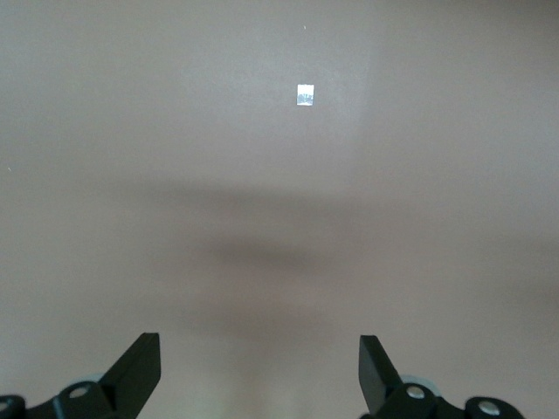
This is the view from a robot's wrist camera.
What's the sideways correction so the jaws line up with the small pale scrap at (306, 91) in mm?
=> right: 45
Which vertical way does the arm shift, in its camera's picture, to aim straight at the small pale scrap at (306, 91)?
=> up
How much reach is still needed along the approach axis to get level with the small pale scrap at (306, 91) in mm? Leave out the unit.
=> 359
